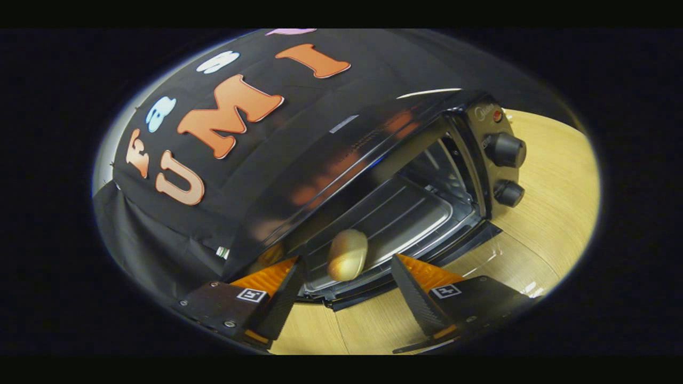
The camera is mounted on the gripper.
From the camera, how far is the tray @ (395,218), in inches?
8.1 inches.
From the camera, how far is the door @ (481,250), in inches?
6.0 inches.
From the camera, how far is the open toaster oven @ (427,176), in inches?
7.3 inches.
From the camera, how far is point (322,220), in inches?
4.3 inches.
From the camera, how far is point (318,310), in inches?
10.1 inches.
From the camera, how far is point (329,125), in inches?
22.1 inches.
